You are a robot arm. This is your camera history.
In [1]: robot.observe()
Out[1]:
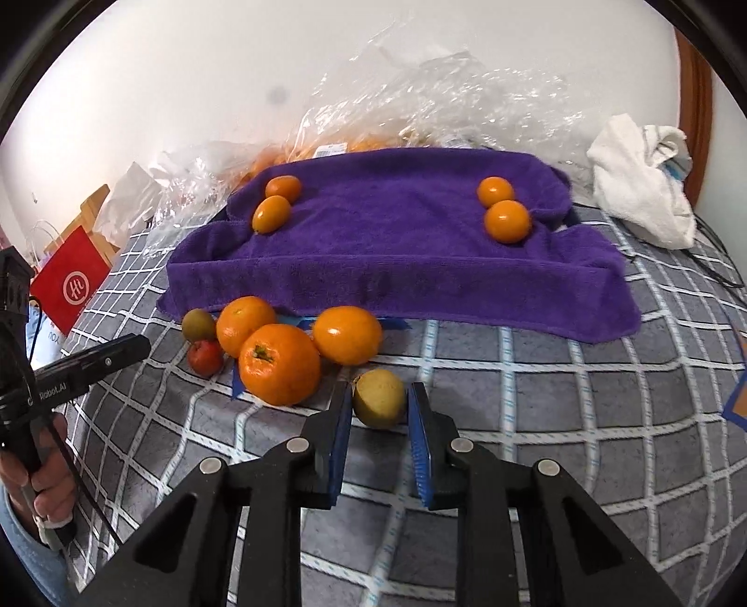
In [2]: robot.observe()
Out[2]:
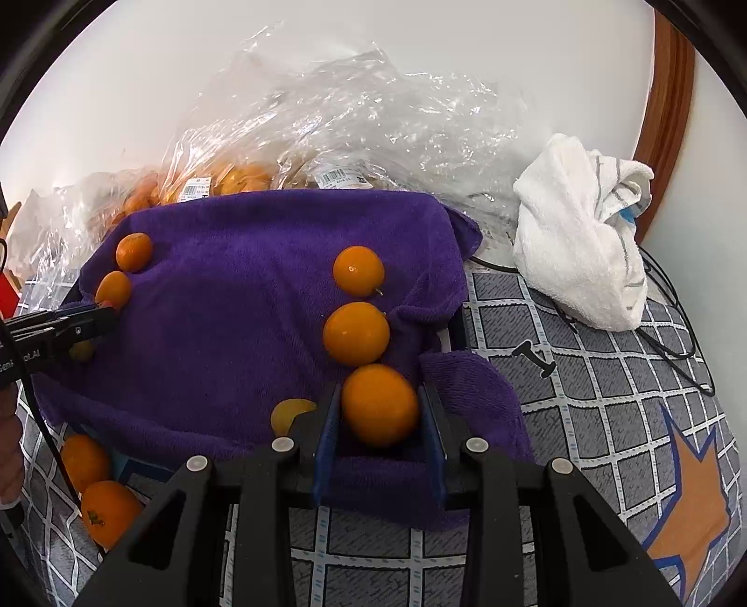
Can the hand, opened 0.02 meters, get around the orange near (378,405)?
No
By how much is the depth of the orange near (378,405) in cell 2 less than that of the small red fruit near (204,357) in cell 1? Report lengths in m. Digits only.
0.043
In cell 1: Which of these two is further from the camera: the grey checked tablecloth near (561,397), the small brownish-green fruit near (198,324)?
small brownish-green fruit
